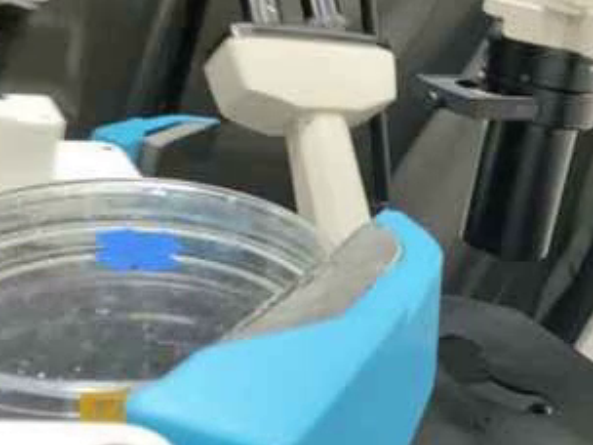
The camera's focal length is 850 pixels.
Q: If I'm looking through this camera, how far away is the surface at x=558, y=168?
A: About 40.9 cm
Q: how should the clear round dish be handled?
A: gently by the sides, kept level
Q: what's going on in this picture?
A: a close-up of a clear round dish next to blue and grey gripper fingers, with white and black equipment behind.
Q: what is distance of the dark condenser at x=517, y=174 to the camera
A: About 40.6 cm
